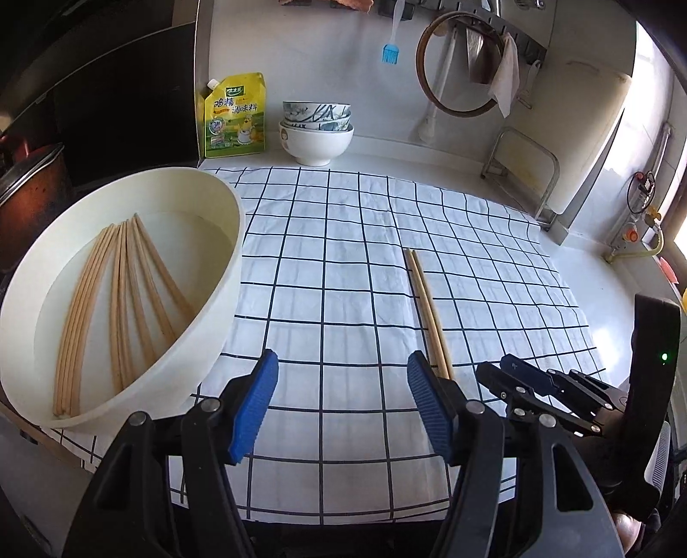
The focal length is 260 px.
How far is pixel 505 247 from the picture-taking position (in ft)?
1.176

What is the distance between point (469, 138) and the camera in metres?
0.503

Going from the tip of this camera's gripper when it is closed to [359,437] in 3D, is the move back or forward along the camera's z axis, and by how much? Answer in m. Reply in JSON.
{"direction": "forward", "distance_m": 0.034}

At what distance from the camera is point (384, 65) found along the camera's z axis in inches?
14.90

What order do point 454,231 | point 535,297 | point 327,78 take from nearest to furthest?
1. point 535,297
2. point 454,231
3. point 327,78

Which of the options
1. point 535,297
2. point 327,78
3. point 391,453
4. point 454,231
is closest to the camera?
point 391,453

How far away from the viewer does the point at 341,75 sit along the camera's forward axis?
392 mm

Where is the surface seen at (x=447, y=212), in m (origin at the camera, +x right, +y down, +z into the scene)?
(0.169, -0.123, 0.391)

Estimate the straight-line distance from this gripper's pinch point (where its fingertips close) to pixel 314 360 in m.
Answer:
0.078

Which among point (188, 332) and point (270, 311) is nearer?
point (188, 332)

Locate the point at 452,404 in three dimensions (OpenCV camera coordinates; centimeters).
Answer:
(3.7, 3.9, 7.6)

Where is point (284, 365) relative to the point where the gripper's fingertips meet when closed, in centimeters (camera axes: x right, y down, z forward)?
(-4.5, 2.5, 6.4)

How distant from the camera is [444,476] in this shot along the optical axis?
0.147 meters

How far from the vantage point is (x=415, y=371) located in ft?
0.352

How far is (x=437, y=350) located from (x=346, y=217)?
0.674 ft

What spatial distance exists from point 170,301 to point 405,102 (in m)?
0.552

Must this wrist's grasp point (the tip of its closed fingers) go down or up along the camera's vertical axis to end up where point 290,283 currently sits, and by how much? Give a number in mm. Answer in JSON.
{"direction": "up", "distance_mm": 39}

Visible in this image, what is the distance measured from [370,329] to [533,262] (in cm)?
32.5

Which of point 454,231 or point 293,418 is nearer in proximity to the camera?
point 293,418

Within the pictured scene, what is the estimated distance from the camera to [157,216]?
25.3cm

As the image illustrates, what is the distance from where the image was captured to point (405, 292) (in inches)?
10.41

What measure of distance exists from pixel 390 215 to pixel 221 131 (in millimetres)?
369

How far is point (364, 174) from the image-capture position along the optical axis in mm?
393

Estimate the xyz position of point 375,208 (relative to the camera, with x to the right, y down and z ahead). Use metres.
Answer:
(0.047, -0.113, 0.363)

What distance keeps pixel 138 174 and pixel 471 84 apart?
0.631 m

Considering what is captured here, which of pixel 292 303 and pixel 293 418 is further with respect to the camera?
pixel 292 303

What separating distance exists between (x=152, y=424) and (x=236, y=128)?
1.712 feet
